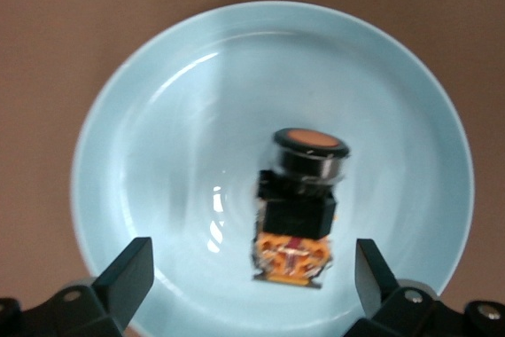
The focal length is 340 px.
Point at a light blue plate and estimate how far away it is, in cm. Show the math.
Location: (174, 141)
Endpoints: (73, 169), (471, 169)
Span in pixels = 471 − 73 = 398 px
Actual span ≈ 18.1 cm
Depth = focal length × actual span / span in pixels = 340 × 18.1 / 398 = 15.5 cm
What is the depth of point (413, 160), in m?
0.168
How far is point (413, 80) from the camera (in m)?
0.153
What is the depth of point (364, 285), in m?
0.137
